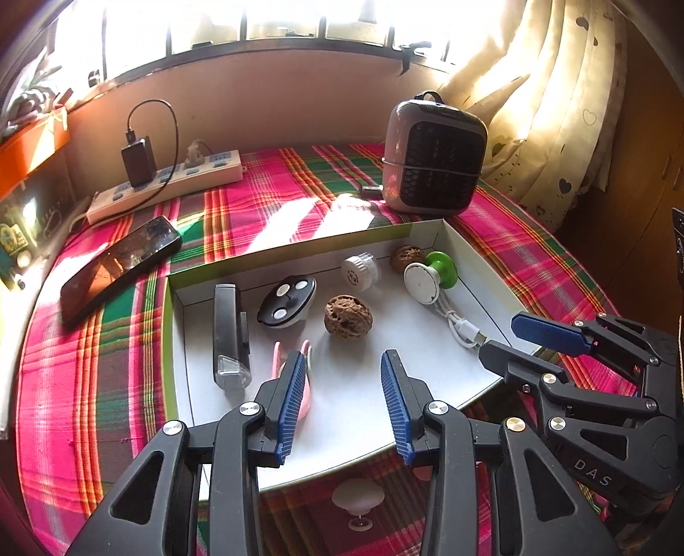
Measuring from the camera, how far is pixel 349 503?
0.09 m

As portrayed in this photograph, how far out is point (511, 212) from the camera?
35.3cm

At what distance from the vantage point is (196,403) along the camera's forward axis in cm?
13.4

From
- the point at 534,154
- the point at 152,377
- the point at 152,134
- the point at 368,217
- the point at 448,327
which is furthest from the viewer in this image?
the point at 534,154

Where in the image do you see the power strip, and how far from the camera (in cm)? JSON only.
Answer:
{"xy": [171, 184], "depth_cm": 27.9}

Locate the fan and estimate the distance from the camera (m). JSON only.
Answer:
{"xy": [434, 156], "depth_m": 0.235}

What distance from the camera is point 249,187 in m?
0.31

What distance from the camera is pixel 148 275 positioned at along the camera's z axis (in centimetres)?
20.0

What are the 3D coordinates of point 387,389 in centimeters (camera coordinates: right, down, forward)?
(1.8, 3.9, 10.0)

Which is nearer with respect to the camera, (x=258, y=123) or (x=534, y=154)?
(x=258, y=123)

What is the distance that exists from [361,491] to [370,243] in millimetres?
178

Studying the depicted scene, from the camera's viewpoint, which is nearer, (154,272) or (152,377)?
(152,377)

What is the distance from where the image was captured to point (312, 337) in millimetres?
177

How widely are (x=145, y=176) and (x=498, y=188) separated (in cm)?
79.2

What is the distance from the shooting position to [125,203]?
0.849 feet

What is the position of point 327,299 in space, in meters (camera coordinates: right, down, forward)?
(-0.011, 0.006, 0.199)

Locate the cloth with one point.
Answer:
[98, 385]

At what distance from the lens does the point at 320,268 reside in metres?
0.21

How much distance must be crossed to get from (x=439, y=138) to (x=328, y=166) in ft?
0.65

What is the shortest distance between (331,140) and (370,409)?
1.605 ft
